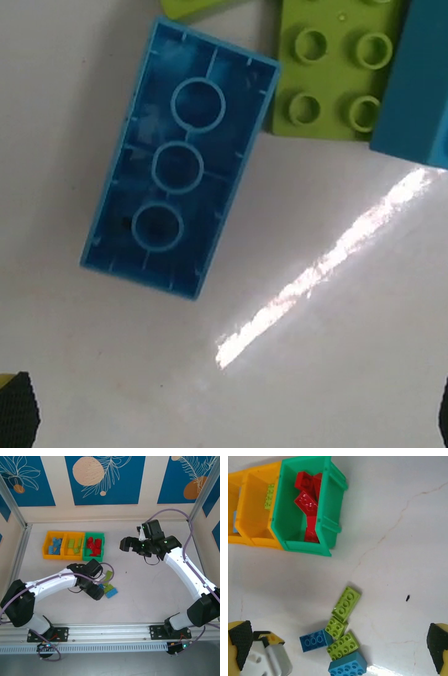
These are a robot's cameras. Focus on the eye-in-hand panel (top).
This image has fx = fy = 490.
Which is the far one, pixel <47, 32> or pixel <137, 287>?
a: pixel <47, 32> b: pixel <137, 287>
b
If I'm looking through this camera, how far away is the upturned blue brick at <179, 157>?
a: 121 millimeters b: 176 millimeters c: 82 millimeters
a
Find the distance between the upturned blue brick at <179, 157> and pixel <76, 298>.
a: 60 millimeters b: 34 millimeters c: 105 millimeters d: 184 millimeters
a
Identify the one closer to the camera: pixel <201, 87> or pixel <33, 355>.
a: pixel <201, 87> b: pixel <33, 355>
a
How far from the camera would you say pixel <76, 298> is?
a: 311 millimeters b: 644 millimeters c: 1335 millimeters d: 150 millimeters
d
